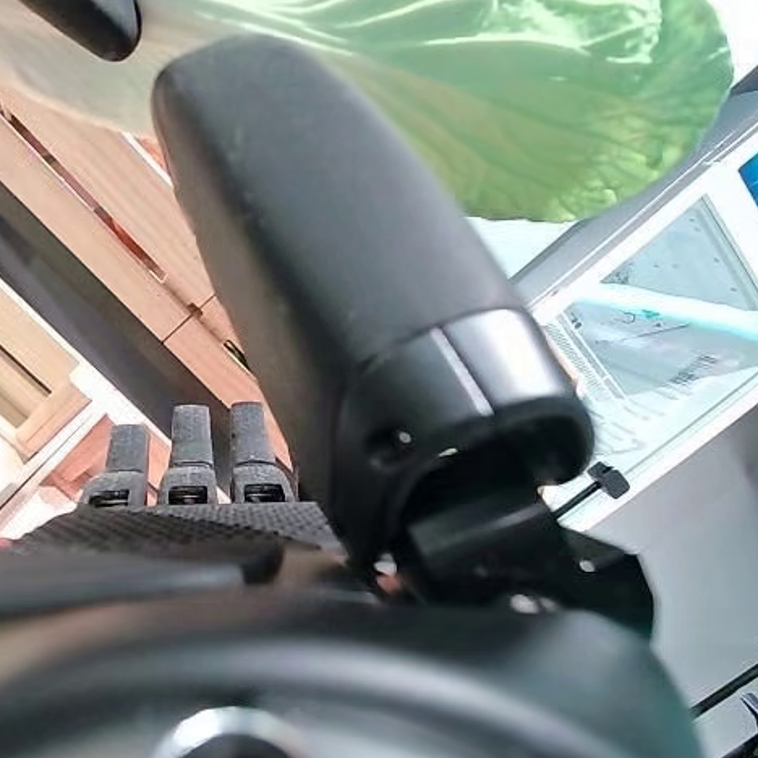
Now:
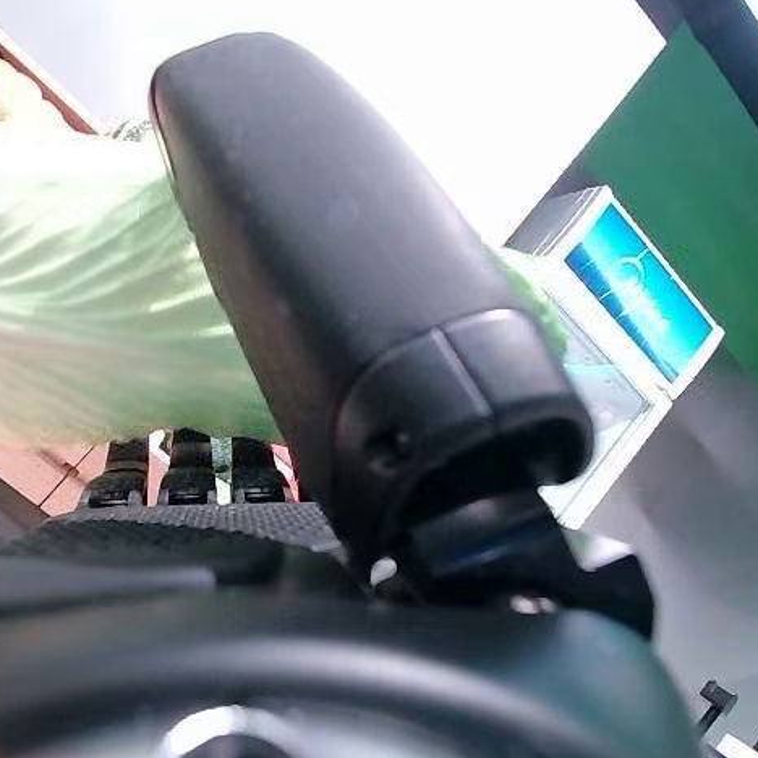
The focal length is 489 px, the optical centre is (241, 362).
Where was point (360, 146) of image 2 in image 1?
moved
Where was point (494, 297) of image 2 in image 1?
on the gripper
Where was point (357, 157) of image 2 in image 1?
moved
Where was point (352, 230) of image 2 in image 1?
moved
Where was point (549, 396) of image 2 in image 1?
on the gripper
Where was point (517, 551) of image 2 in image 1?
on the gripper
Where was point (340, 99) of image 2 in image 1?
moved
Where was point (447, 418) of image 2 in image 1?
on the gripper
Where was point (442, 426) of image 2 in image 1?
on the gripper
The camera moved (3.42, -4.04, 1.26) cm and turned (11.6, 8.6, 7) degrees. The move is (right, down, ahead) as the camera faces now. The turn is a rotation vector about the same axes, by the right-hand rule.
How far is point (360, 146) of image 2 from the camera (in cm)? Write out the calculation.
In image 1: it moved, so can't triangulate
Depth ~ 6.7 cm
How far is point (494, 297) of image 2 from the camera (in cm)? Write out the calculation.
In image 1: it moves with the camera, so can't triangulate
Depth ~ 5.6 cm
